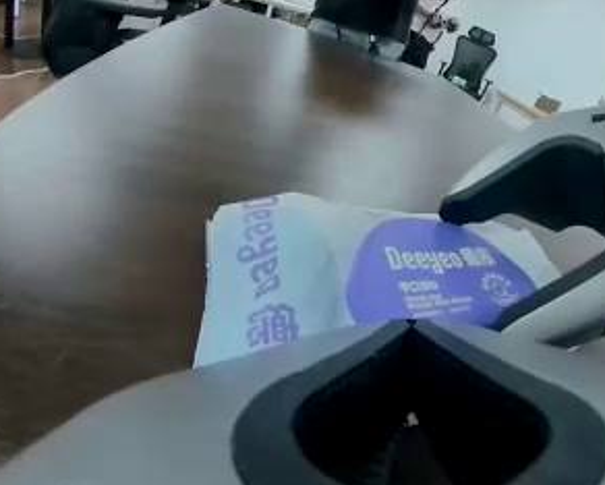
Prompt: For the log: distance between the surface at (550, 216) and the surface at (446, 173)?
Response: ~17.5cm.

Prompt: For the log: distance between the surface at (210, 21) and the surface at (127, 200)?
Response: ~55.3cm.

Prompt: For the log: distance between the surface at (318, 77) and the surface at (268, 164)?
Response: ~28.6cm.

